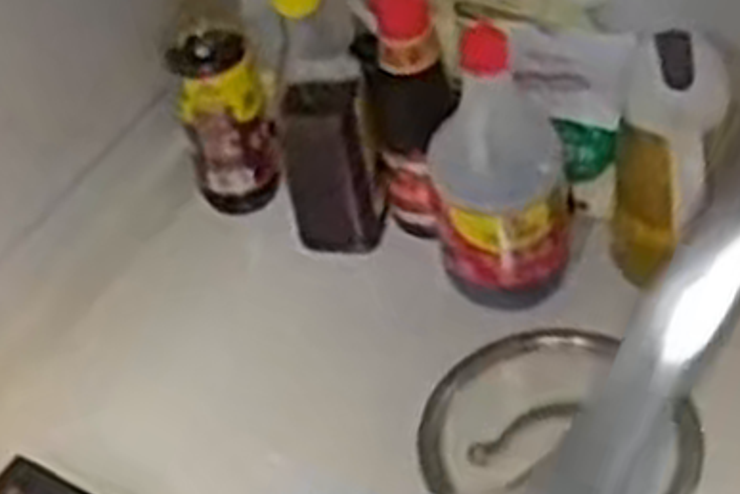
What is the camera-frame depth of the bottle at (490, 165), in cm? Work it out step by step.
Edges: (471, 23), (523, 309)
Real size across the view ≈ 20.3 cm
Apparent size = sqrt((523 - 471)^2 + (309 - 23)^2) = 291 px
Focal length ≈ 1530 px
Depth = focal length * real size / apparent size = 1530 * 20.3 / 291 = 106.7 cm
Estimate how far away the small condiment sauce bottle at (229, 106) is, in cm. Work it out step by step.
Edges: (203, 22), (247, 214)
Real size across the view ≈ 15.4 cm
Apparent size = sqrt((247 - 203)^2 + (214 - 22)^2) = 197 px
Depth = focal length * real size / apparent size = 1530 * 15.4 / 197 = 119.6 cm
